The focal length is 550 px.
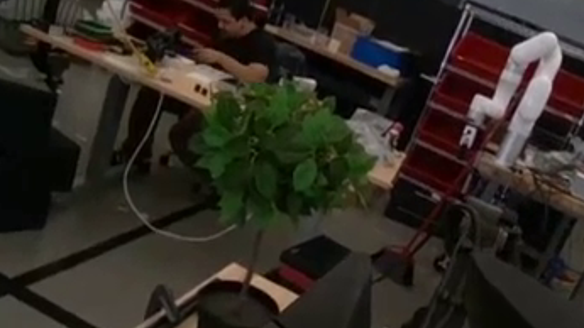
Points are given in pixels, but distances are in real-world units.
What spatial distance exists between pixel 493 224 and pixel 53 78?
7.645 ft

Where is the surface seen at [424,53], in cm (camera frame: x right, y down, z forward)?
(108.0, -90.5, 440.9)

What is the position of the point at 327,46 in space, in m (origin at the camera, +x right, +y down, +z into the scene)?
(0.283, -0.894, 4.233)

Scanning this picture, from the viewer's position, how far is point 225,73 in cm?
302.7

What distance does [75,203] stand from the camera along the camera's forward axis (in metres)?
2.875

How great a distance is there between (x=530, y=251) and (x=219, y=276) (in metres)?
2.958

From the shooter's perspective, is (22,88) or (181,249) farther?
(181,249)

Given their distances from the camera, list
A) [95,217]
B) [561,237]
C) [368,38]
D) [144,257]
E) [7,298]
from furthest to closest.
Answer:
[368,38], [561,237], [95,217], [144,257], [7,298]

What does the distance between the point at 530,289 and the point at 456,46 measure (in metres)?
4.154

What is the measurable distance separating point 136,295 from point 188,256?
45.5cm

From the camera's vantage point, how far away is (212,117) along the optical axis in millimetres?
668

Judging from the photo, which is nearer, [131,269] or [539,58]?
[539,58]

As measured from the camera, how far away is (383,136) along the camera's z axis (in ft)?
8.293

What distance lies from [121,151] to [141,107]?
28.1cm

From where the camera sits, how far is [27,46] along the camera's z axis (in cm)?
262.2

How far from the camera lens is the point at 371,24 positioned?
4.477 m

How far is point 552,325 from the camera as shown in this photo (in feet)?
0.223

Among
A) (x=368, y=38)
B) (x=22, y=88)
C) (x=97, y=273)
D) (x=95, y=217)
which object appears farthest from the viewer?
(x=368, y=38)

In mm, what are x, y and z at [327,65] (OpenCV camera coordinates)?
(279, -743, 4179)

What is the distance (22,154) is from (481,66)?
116.74 inches

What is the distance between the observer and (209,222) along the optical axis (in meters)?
3.190

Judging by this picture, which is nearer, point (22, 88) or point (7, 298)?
point (7, 298)

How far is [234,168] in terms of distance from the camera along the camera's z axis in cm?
65.4
